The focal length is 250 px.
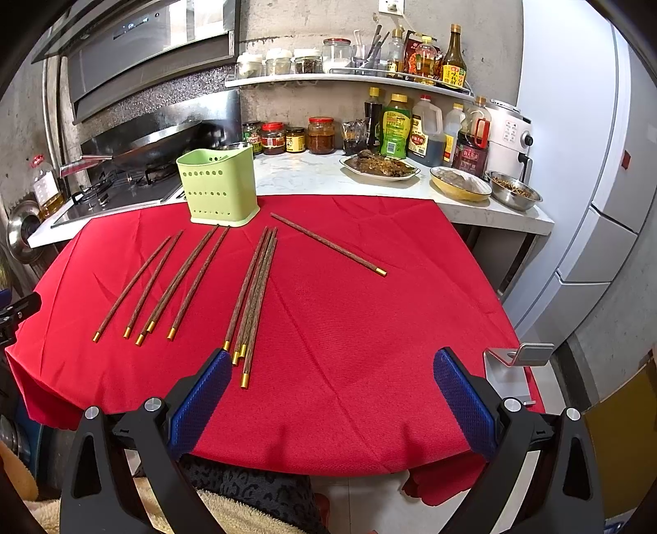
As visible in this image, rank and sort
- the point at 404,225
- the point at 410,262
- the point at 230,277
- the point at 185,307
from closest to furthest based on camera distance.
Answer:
1. the point at 185,307
2. the point at 230,277
3. the point at 410,262
4. the point at 404,225

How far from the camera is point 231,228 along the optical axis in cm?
43.8

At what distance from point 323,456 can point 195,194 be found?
0.465m

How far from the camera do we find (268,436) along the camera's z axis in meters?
0.195

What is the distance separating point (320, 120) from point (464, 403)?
2.827 ft

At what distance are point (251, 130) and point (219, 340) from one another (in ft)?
2.541

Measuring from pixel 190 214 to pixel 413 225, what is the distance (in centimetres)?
46.7

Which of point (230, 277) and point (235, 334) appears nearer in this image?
point (235, 334)

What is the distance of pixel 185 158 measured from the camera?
15.38 inches

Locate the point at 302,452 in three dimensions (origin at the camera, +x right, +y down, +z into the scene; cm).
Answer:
(-2.5, 15.3, 18.6)

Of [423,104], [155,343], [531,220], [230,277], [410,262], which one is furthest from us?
[423,104]

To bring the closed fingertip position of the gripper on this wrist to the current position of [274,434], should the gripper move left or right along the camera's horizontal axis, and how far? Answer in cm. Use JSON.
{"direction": "left", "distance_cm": 5.4}

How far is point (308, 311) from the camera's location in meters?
0.305

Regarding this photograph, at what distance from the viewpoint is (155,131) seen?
71.8 cm

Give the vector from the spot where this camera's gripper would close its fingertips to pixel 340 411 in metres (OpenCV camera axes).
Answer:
(0.007, 0.087, 0.087)

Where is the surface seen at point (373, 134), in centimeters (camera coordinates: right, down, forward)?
(14.7, -50.8, 77.1)

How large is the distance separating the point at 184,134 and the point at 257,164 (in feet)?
0.864

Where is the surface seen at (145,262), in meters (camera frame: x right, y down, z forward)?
(-0.335, -0.033, 0.365)

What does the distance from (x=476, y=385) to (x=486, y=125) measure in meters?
0.814

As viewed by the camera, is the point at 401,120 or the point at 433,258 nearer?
the point at 433,258

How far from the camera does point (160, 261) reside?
0.365m

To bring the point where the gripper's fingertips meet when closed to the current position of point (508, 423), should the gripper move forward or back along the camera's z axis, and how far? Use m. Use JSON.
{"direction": "back", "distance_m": 0.075}

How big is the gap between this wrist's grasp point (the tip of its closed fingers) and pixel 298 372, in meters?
0.134

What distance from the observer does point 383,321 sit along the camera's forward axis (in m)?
0.296

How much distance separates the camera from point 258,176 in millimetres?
640

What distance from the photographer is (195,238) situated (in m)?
0.415

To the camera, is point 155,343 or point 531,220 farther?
point 531,220
